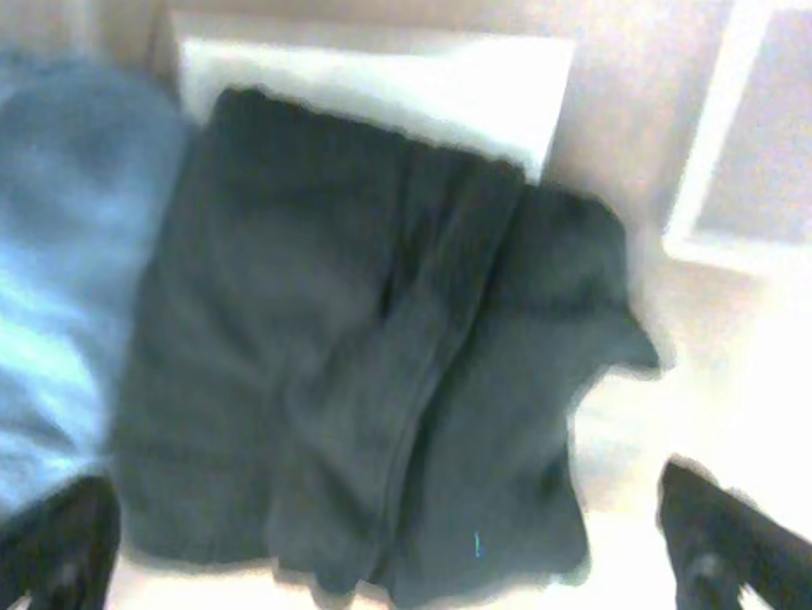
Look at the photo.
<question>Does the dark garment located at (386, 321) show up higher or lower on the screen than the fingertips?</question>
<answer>Higher.</answer>
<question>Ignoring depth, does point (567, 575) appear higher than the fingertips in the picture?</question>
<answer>No.</answer>
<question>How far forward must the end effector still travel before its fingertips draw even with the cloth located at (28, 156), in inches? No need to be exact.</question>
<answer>About 4 in.</answer>
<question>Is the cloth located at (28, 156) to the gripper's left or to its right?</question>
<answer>Left.</answer>
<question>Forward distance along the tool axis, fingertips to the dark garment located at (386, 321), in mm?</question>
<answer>About 71 mm.</answer>
